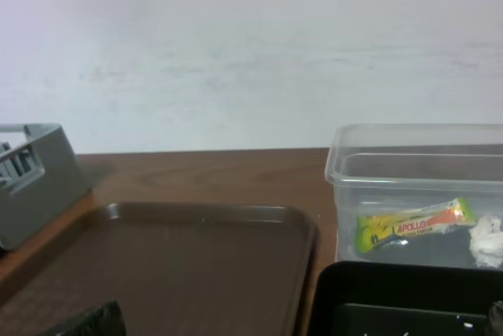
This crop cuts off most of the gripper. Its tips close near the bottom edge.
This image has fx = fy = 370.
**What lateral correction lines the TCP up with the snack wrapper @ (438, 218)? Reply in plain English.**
The left-right offset of the snack wrapper @ (438, 218) with respect to the end effector is 13.1 centimeters right.

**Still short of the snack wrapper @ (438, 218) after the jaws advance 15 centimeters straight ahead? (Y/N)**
Y.

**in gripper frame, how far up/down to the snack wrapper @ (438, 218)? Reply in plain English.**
For the arm to point straight at the snack wrapper @ (438, 218), its up/down shift in the gripper frame is 8.8 centimeters down.

